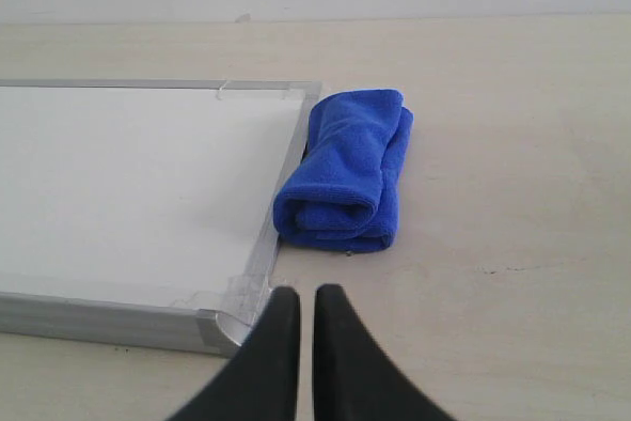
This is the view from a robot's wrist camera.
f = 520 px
> Which way must you shift to be aligned with the cloth located at 348,172: left or right?
right
> How far ahead along the tool axis is the cloth located at 348,172 from the TCP? (Unit: inches) Just the number.
8.6
